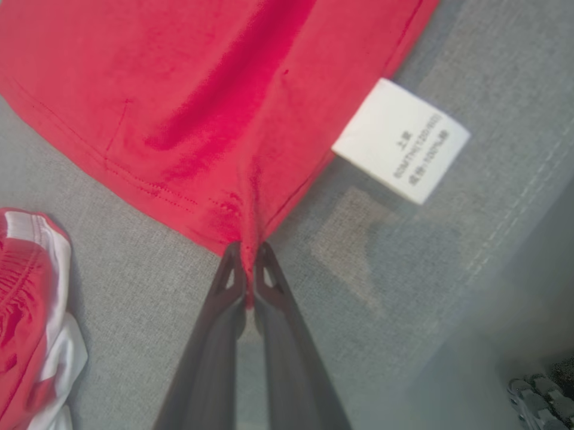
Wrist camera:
Operator: Depth estimate for the spot at 532,83, please. Round it. Reply in plain English.
Robot: Approximately 13 cm.
Operator: I need the depth offset of the spot at 43,169 relative to the spot at 0,291, please. Round it. Reply in plain English.
Robot: The gap is 3 cm.
Operator: Along the viewing direction, how far away is the spot at 336,363? Round it. Reply in plain English.
Robot: 15 cm, roughly.
Operator: In the actual world, the spot at 562,168 is how far from the spot at 43,169? Round it. Reply in plain English.
Robot: Roughly 29 cm in a straight line.
Operator: Say the depth of the spot at 478,141. Round it. Reply in plain English.
Robot: That's 13 cm.
